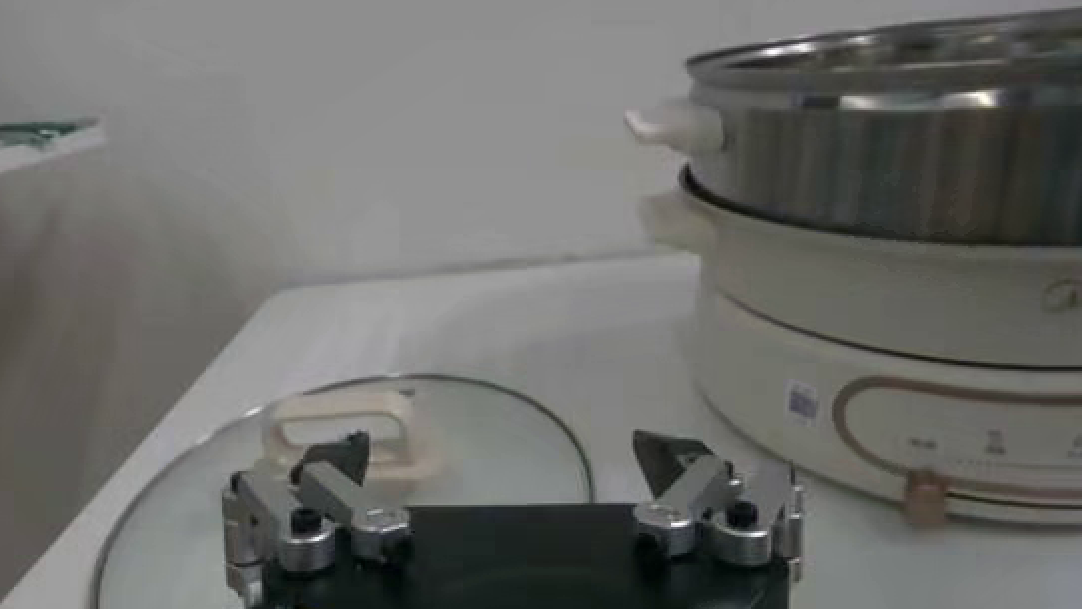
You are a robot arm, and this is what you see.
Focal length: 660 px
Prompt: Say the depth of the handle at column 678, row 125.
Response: Around 35.8 cm.

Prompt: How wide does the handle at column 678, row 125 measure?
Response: Around 5.2 cm.

